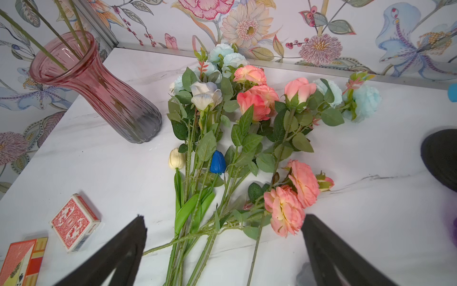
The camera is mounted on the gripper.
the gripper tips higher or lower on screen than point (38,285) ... higher
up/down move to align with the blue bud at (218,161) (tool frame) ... down: 9.7 centimeters
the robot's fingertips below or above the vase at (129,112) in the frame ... below
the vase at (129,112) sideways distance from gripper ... left: 20.2 centimeters
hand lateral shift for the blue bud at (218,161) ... left: 1.3 centimeters
